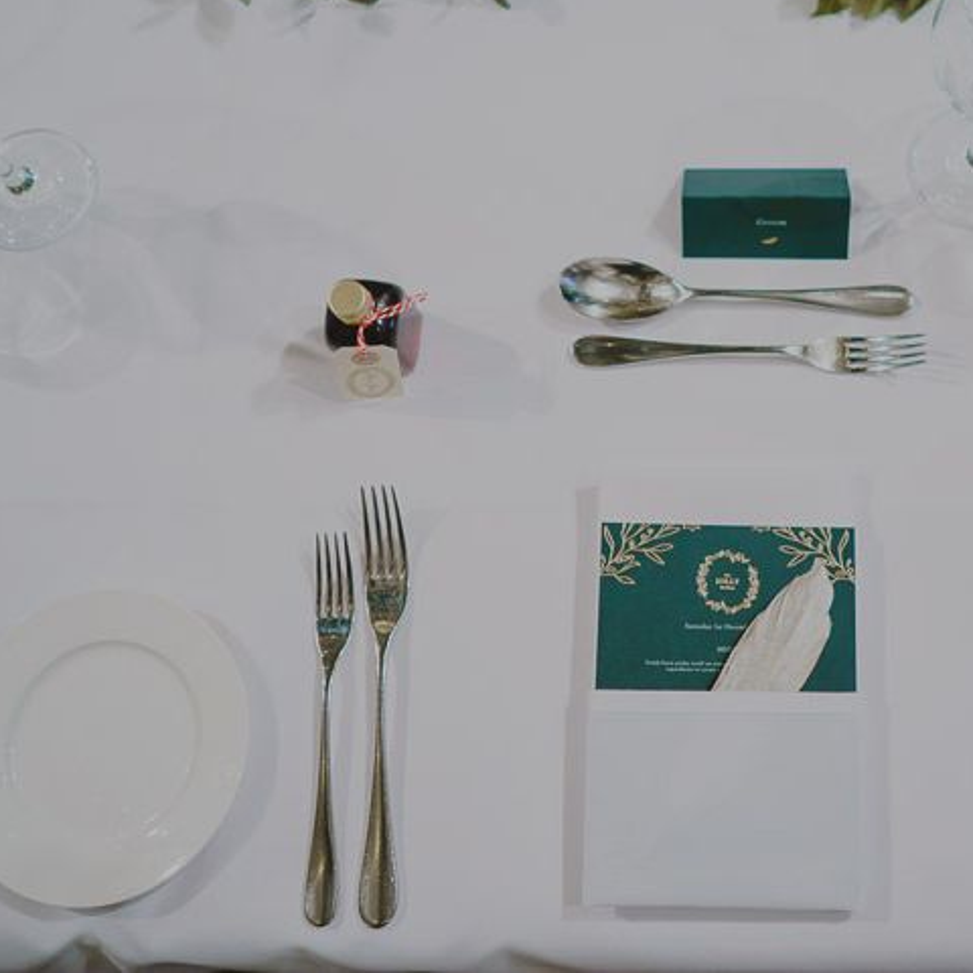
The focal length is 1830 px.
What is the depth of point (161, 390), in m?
0.961
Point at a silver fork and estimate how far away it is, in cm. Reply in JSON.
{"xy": [380, 625], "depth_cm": 89.4}
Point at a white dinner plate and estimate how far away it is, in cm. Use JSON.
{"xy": [96, 751], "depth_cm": 86.4}
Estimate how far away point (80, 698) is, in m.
0.875
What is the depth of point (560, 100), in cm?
102.1
